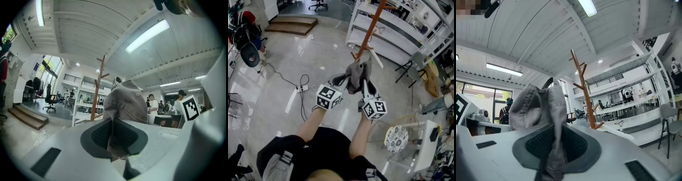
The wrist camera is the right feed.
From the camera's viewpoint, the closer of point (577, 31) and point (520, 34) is point (520, 34).
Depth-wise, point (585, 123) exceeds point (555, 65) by 1.29 meters.
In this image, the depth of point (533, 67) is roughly 2.10 meters.
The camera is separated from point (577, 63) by 0.56 meters.
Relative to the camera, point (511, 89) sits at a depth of 2.83 meters.
